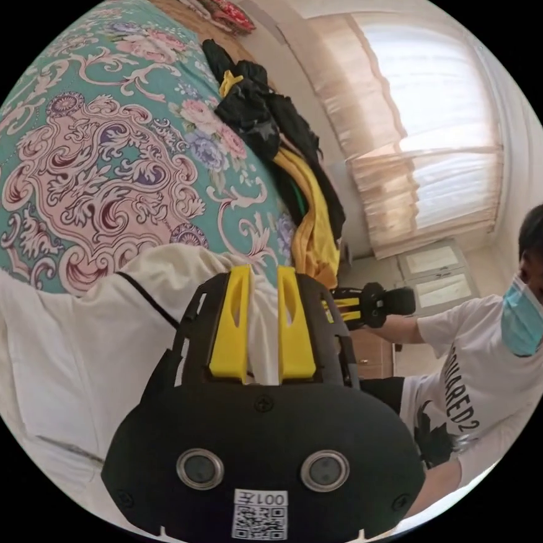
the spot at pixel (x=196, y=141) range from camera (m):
0.216
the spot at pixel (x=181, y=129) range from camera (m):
0.192
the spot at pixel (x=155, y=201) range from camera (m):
0.154
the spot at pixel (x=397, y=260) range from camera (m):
2.270
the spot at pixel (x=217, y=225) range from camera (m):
0.234
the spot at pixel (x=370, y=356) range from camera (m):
1.648
